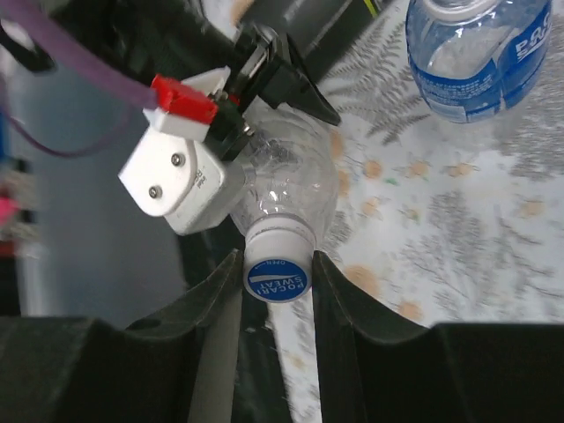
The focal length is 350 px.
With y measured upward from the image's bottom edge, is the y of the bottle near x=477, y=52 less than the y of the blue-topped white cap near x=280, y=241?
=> no
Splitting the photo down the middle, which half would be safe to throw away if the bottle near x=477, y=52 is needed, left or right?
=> left
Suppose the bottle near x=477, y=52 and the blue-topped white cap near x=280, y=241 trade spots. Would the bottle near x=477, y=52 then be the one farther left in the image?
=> yes
